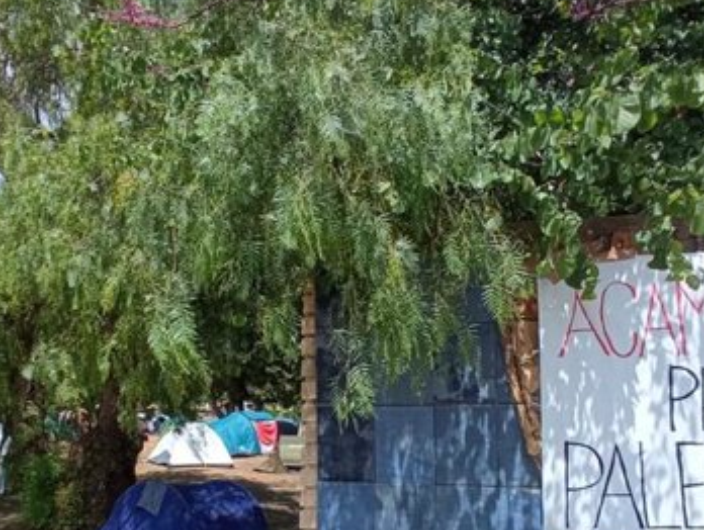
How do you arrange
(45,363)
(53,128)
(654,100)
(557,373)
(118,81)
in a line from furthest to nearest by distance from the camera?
(53,128) > (45,363) > (118,81) > (557,373) > (654,100)

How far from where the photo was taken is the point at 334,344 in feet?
12.1

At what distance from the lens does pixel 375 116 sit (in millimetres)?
3188

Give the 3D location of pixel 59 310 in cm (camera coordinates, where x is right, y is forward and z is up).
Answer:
(-176, 521, -27)

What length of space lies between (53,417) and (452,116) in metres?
8.10

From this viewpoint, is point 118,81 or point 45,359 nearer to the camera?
point 118,81

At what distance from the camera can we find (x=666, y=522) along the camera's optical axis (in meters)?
3.50

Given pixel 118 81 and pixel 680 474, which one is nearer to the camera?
pixel 680 474

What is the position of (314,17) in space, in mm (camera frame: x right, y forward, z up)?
(-157, 3690, 989)

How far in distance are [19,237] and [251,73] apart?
81.7 inches

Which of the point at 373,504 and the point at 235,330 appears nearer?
the point at 373,504

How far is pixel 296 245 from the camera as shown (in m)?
3.11

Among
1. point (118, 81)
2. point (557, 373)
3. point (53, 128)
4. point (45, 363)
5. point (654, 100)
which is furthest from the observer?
point (53, 128)

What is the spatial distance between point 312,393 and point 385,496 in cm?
57

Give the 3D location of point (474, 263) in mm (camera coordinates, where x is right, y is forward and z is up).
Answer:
(461, 3412, -2)

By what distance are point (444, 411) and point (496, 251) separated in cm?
81

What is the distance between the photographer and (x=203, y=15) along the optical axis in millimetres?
3978

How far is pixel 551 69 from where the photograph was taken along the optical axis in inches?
159

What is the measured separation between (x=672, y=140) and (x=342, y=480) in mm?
2004

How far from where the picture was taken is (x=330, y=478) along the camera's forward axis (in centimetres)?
394

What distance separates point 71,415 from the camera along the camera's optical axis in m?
9.61

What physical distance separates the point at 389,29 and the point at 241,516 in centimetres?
492

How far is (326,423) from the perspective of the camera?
3.98 meters
